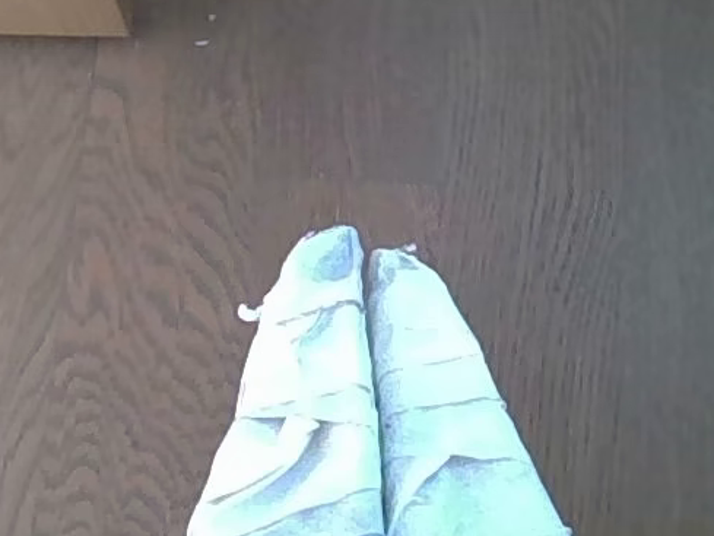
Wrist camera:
estimated depth of pixel (x=431, y=127): 70.5 cm.
camera-to-pixel (x=69, y=462) distance: 62.5 cm.
pixel (x=646, y=19) depth from viewpoint: 73.7 cm.
measured depth of pixel (x=434, y=67): 71.8 cm.
measured distance pixel (x=548, y=447) to pixel (x=434, y=67): 28.4 cm.
